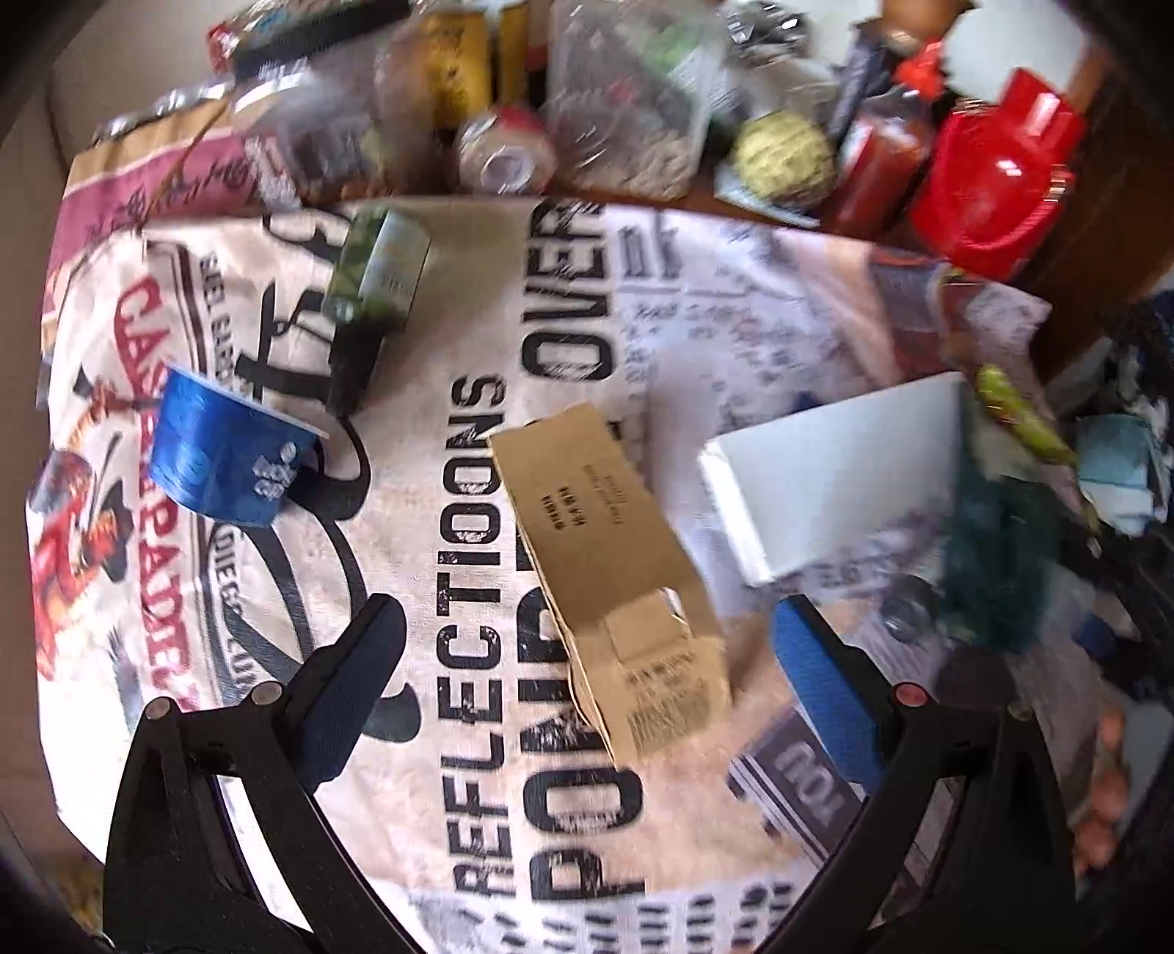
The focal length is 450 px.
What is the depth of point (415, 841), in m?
0.112
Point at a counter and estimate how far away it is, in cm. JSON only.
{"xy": [469, 843], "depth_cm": 11.4}
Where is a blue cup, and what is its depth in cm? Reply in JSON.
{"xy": [219, 461], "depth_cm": 10.9}
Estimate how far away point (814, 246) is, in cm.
23.2
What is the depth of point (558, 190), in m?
0.232
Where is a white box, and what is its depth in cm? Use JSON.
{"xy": [837, 470], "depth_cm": 14.1}
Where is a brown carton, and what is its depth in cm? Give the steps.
Position in the image: (608, 579)
Edge pixels: (550, 603), (689, 556)
Span in the image = sqrt((689 - 550)**2 + (603 - 556)**2) = 147 px
True span ~ 3.9 cm
Distance = focal length * true span / span in the image = 450 * 3.9 / 147 = 11.9 cm
